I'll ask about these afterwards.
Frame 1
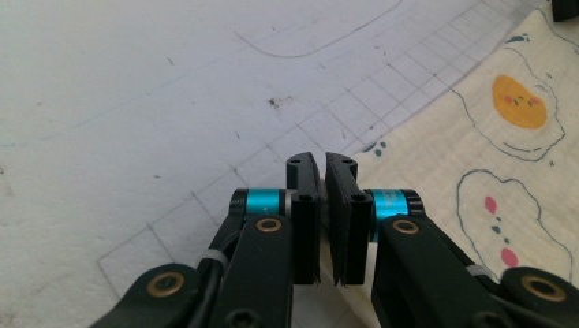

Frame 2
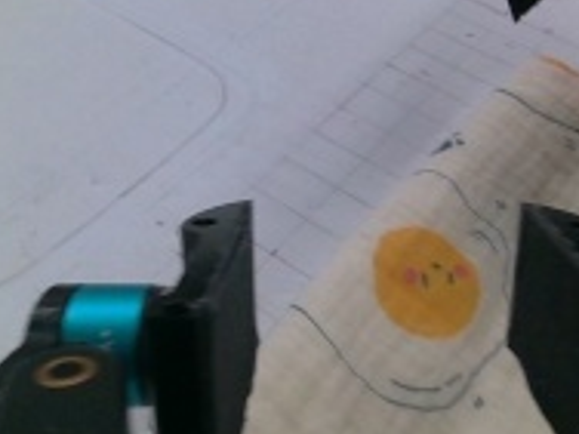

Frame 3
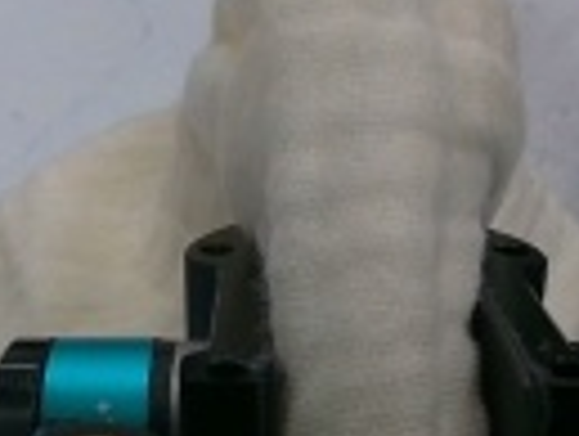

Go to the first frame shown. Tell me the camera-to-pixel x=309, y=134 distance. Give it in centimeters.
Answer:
14.6 cm
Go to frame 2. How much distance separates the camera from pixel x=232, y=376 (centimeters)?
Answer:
8.5 cm
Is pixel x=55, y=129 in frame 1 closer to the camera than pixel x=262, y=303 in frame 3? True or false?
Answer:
False
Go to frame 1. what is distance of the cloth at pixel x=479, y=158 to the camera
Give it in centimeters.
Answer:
15.6 cm
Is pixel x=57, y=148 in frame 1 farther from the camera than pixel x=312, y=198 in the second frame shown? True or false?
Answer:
False
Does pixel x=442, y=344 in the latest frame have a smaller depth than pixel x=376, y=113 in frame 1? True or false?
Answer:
True
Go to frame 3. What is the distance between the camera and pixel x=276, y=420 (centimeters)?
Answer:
8.4 cm
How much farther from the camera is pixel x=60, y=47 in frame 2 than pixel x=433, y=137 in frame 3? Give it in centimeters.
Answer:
18.2 cm
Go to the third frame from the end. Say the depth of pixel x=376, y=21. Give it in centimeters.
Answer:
20.4 cm
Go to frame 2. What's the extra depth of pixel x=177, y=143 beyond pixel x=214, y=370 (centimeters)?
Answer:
17.7 cm
